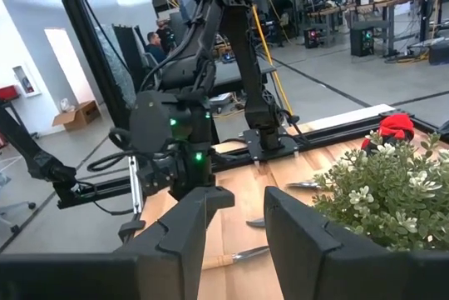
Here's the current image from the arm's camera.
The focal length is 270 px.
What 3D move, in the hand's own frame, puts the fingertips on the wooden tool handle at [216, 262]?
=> 0.1 inches left / 11.3 inches down / 10.8 inches forward
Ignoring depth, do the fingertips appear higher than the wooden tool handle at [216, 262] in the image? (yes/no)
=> yes
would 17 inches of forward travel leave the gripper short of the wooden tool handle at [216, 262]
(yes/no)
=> no
